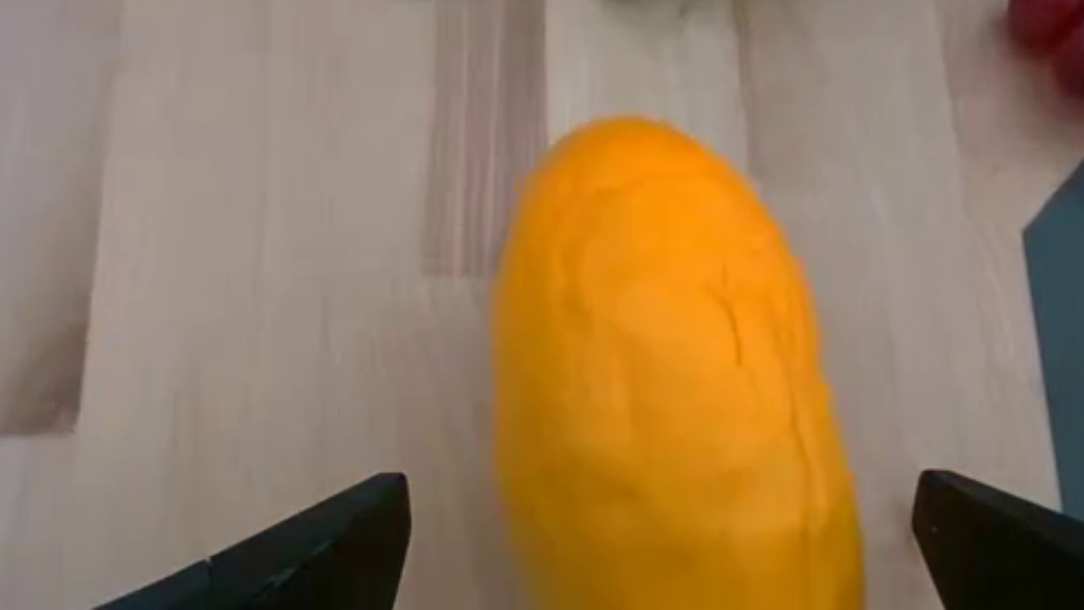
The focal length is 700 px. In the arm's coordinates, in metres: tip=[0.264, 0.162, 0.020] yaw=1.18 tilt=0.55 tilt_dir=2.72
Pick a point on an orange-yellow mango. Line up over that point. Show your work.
Orange-yellow mango: pixel (682, 449)
Going straight down, the gripper lands at: (661, 497)
Error right in the image ≈ 0.000 m
Error up in the image ≈ 0.005 m
Image right, in the arm's axes = (cos(yaw), sin(yaw)) = (cos(1.18), sin(1.18)) = (0.381, 0.925)
Image up, in the arm's axes = (-sin(yaw), cos(yaw)) = (-0.925, 0.381)
Move = error right · image right + error up · image up = 0.000 · (0.381, 0.925) + 0.005 · (-0.925, 0.381) = (-0.005, 0.002) m
New position = tip + move = (0.264, 0.162) + (-0.005, 0.002) = (0.259, 0.164) m
Length of the move = √((-0.005)² + 0.002²) = 0.005 m
Lined up to begin with (within 0.02 m)? 0.005 < 0.02, so yes
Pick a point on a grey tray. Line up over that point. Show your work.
Grey tray: pixel (1080, 310)
Going straight down, the gripper lands at: (661, 497)
Error right in the image ≈ 0.097 m
Error up in the image ≈ 0.042 m
Image right, in the arm's axes = (cos(yaw), sin(yaw)) = (cos(1.18), sin(1.18)) = (0.381, 0.925)
Image up, in the arm's axes = (-sin(yaw), cos(yaw)) = (-0.925, 0.381)
Move = error right · image right + error up · image up = 0.097 · (0.381, 0.925) + 0.042 · (-0.925, 0.381) = (-0.002, 0.106) m
New position = tip + move = (0.264, 0.162) + (-0.002, 0.106) = (0.262, 0.268) m
Length of the move = √((-0.002)² + 0.106²) = 0.106 m
Lined up to begin with (within 0.02 m)? 0.106 ≥ 0.02, so no
